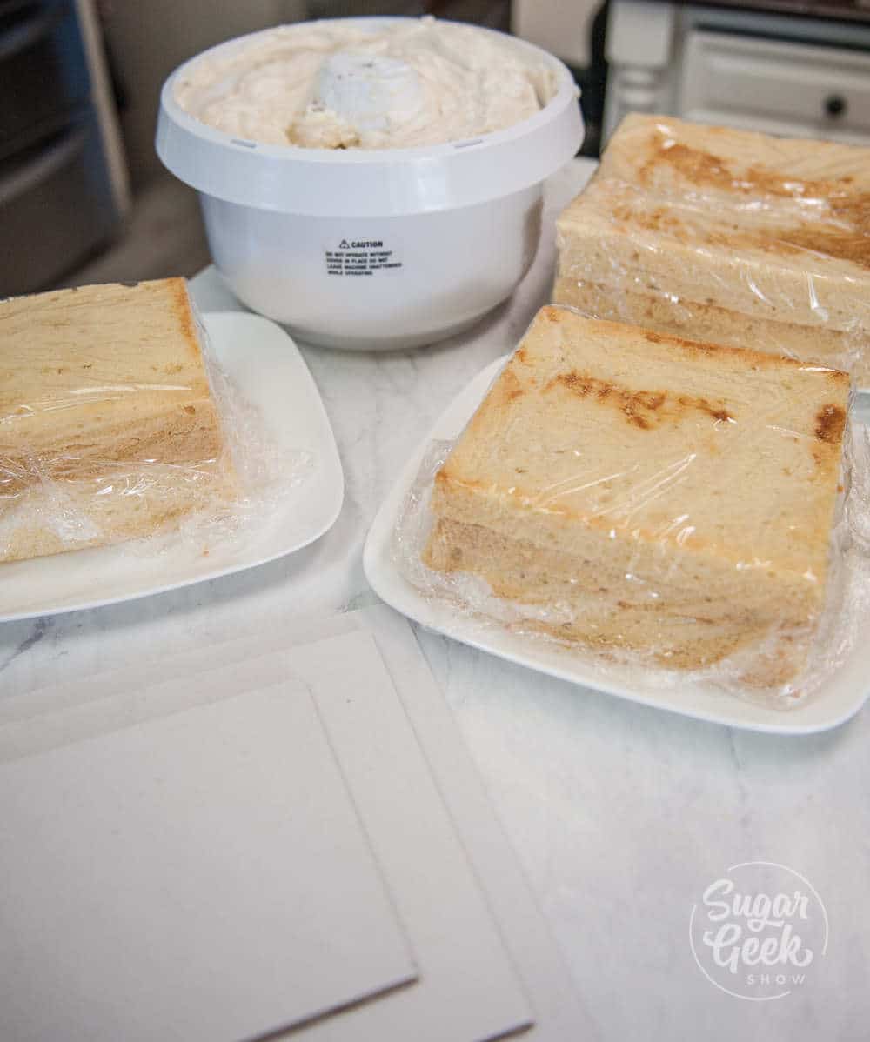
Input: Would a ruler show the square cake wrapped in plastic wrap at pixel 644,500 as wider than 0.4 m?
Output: no
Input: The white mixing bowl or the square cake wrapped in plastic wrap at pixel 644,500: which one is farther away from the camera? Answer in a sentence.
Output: Checking the white mixing bowl against the square cake wrapped in plastic wrap at pixel 644,500, the farther from the camera turns out to be the white mixing bowl.
